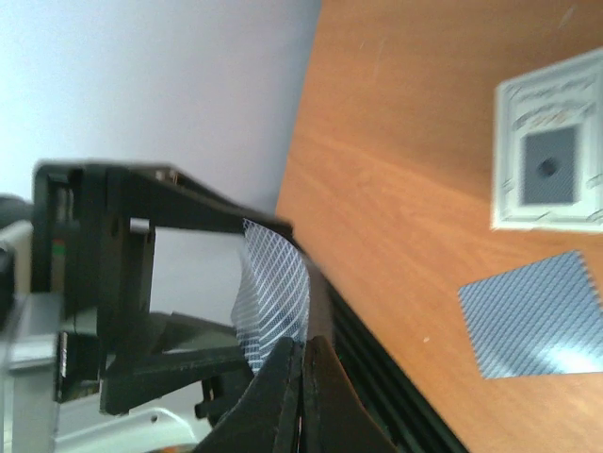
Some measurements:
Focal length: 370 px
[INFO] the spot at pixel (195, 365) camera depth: 0.167 m
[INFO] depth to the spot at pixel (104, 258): 0.147 m
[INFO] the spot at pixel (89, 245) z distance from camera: 0.143 m
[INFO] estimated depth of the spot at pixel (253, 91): 0.538 m
